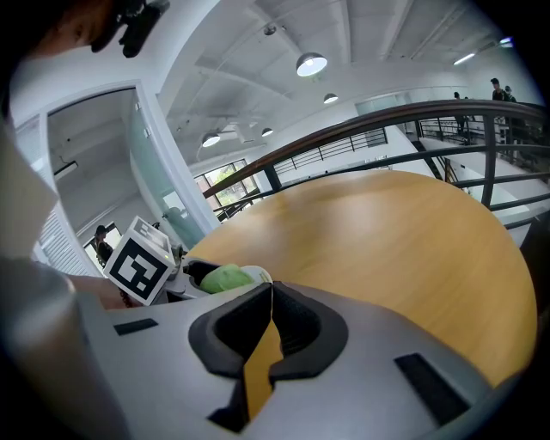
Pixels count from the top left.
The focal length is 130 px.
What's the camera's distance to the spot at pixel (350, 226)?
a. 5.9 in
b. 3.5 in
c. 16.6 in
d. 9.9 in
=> d.
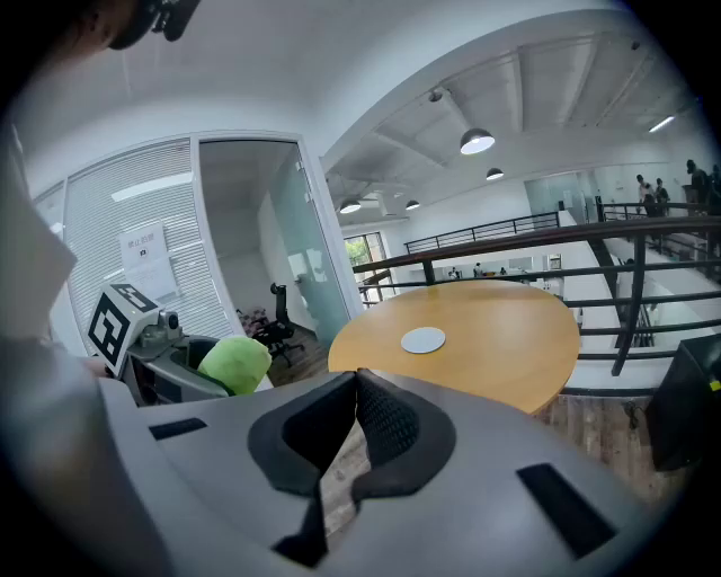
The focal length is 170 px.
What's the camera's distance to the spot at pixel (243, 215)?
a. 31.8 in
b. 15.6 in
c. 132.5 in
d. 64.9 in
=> c.
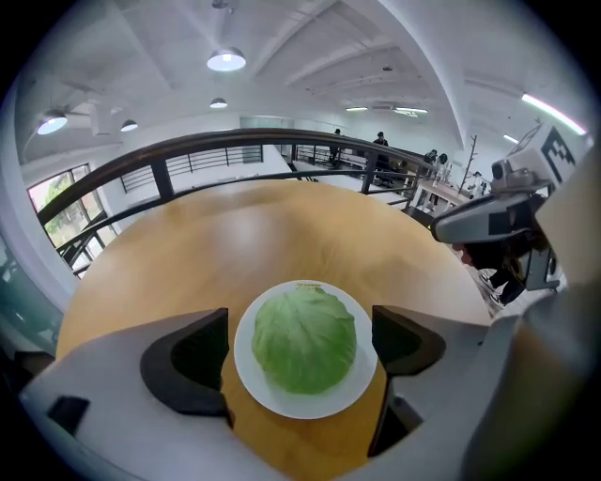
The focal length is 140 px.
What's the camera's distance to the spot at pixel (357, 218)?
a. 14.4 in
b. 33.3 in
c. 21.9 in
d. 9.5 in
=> a.
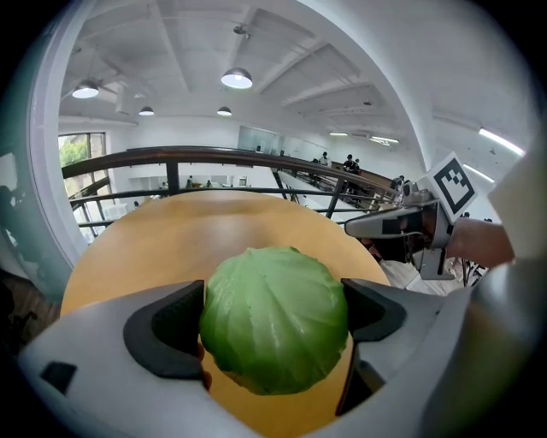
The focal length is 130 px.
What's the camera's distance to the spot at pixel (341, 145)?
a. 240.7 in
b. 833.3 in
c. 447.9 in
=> a.
